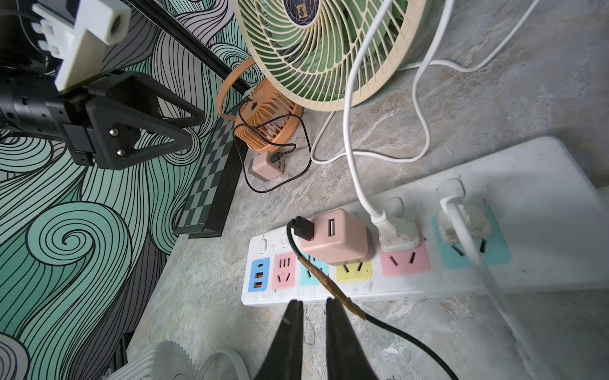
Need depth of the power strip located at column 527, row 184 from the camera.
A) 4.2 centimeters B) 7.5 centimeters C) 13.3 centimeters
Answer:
C)
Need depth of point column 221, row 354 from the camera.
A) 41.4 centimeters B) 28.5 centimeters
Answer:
B)
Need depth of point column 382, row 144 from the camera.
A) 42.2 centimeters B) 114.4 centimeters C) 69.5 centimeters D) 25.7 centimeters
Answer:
D)
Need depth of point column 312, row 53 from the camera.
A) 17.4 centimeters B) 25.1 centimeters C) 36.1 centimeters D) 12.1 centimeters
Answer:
B)
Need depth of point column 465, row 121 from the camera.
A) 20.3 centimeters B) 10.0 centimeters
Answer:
A)
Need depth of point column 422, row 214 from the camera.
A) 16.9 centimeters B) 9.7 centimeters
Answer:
A)
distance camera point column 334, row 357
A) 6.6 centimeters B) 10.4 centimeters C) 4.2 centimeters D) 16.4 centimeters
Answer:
A)
